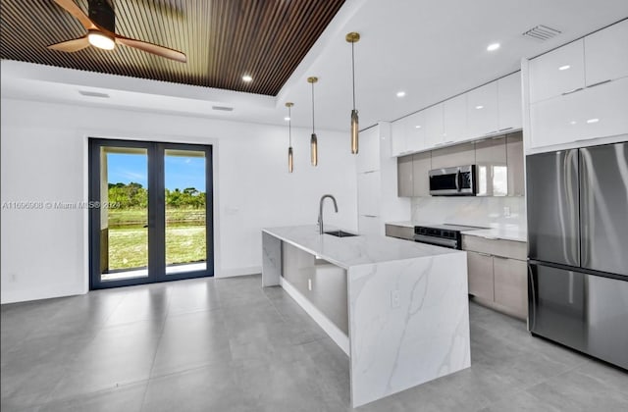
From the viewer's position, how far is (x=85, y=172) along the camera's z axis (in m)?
4.07

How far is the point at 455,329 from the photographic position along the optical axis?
220cm

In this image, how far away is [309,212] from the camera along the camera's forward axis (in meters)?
5.40

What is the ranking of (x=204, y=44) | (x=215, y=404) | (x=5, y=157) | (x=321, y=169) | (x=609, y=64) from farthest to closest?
(x=321, y=169)
(x=204, y=44)
(x=609, y=64)
(x=215, y=404)
(x=5, y=157)

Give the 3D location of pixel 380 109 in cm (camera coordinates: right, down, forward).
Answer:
(97, -141, 432)

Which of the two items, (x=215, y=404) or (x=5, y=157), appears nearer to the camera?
(x=5, y=157)

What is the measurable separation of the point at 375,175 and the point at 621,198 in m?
3.21

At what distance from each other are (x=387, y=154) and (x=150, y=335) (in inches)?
163

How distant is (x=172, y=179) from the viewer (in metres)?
4.64

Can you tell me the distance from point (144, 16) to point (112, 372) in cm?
290

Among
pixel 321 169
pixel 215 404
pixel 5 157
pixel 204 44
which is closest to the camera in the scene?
pixel 5 157

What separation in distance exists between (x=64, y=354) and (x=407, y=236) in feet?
13.4

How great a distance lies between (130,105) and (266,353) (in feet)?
12.2

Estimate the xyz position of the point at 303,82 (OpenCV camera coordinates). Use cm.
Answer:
(-12, -140, 336)

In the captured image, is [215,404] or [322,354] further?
[322,354]

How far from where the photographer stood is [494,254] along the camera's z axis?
125 inches

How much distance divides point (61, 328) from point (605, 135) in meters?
5.18

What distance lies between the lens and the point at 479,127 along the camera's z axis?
3512 millimetres

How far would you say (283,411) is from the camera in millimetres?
1848

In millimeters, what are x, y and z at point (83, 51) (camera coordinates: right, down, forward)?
(-2361, -1586, 3035)

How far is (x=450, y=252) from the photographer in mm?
2225

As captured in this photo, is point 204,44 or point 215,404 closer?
point 215,404

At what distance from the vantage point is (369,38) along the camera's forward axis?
2500 millimetres
